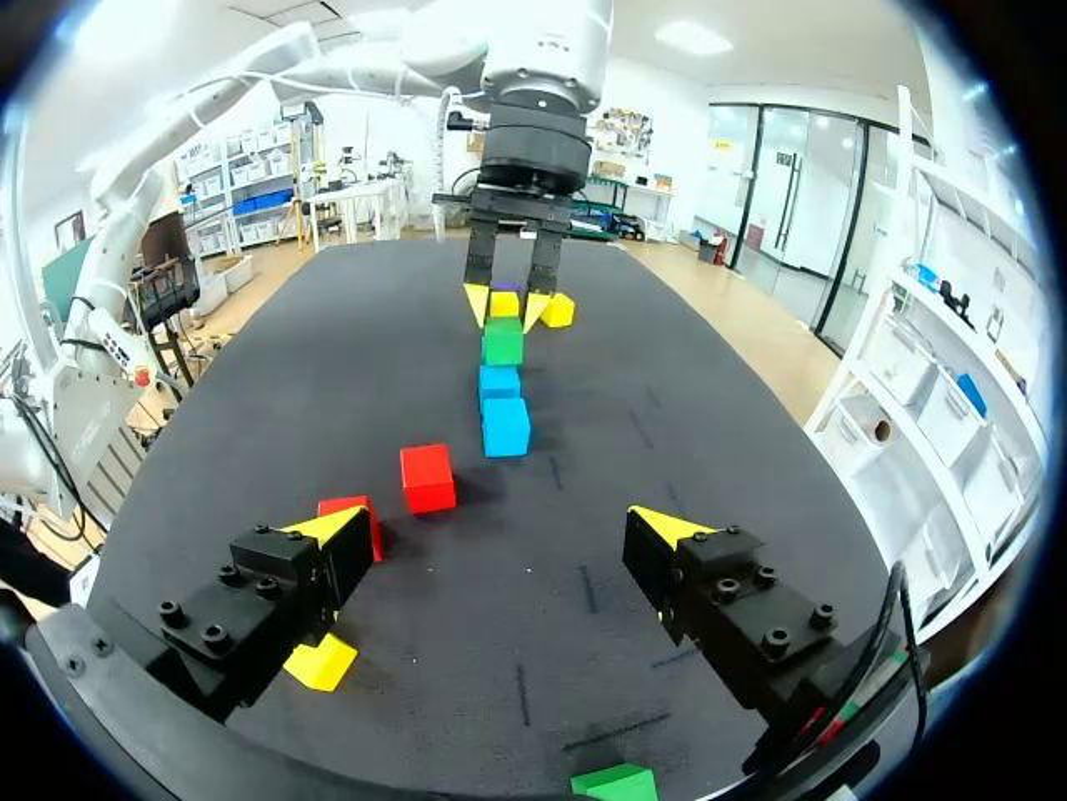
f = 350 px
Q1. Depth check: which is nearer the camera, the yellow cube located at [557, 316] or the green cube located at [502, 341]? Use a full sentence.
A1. Between the yellow cube located at [557, 316] and the green cube located at [502, 341], the one more in the foreground is the green cube.

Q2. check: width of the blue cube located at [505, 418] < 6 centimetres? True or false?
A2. true

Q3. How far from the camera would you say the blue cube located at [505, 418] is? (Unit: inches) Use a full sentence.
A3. In this image, the depth of the blue cube located at [505, 418] is roughly 9.5 inches.

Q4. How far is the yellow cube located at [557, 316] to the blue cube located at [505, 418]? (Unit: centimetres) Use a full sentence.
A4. The real-world distance between the yellow cube located at [557, 316] and the blue cube located at [505, 418] is approximately 20.2 centimetres.

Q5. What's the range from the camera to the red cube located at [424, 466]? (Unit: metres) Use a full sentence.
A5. The distance between the lens and the red cube located at [424, 466] is 0.203 metres.

